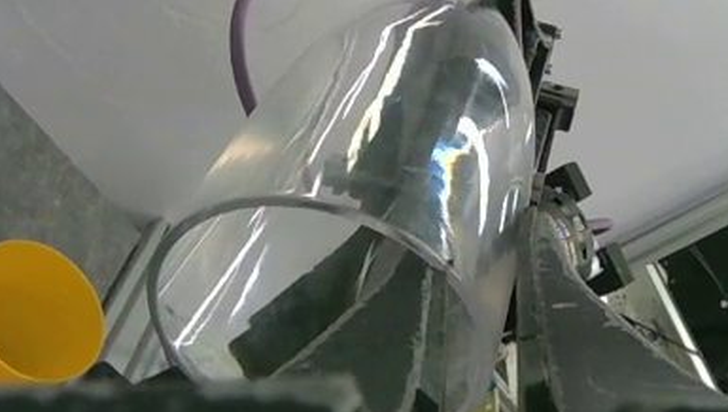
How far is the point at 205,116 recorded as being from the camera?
0.83 metres

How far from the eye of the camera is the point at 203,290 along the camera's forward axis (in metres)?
0.15

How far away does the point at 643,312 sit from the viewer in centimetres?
104.9

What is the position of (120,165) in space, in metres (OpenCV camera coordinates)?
(-0.236, -0.043, 0.861)

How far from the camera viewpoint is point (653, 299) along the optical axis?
1.04 meters

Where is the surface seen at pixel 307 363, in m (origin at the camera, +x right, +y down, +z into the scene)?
(-0.005, 0.015, 0.085)

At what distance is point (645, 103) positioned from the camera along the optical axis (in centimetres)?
78.8

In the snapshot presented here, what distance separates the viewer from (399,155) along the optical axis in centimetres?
13.4

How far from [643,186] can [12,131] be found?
60.7 cm

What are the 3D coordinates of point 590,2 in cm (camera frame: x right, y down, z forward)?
(21.5, -19.2, 73.8)

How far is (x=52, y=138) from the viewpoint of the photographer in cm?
82.3

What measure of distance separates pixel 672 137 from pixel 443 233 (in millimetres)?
754

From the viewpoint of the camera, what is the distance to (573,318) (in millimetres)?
91

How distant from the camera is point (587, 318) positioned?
0.299 feet
